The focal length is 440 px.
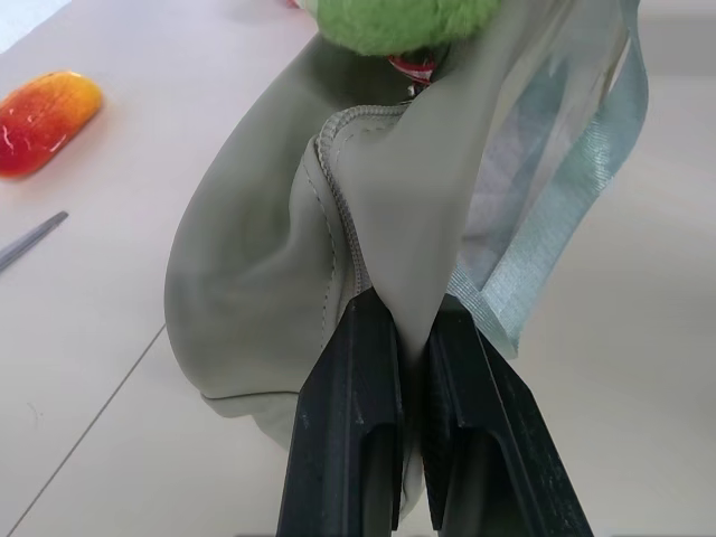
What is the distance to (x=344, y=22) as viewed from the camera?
8.5cm

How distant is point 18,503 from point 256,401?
0.174 m

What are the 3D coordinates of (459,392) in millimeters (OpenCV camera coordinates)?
(15, 17, 63)

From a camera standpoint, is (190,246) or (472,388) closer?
(472,388)

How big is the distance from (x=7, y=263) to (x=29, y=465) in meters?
0.156

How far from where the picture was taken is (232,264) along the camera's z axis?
0.111 metres

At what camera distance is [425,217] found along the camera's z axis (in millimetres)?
72

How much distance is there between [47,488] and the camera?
220 mm

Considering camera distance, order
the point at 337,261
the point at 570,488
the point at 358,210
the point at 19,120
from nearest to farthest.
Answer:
the point at 570,488 < the point at 358,210 < the point at 337,261 < the point at 19,120

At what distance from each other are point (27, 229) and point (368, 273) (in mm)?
349

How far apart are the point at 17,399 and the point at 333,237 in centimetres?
25.8

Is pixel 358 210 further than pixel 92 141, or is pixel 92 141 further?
pixel 92 141

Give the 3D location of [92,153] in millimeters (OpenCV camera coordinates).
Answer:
(-220, -97, 360)

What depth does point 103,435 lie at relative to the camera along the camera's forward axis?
230 mm

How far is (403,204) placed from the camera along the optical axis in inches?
2.92

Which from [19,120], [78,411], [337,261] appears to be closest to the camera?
[337,261]

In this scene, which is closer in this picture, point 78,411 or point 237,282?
point 237,282

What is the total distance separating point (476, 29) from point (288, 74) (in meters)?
0.069

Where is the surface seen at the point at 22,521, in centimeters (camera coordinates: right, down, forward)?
(-16.4, 12.3, 21.3)

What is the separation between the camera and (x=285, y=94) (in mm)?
129

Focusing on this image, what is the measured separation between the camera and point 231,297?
0.112m

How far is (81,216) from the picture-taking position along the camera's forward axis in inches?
12.74

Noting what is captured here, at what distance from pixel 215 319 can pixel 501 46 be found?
0.093m
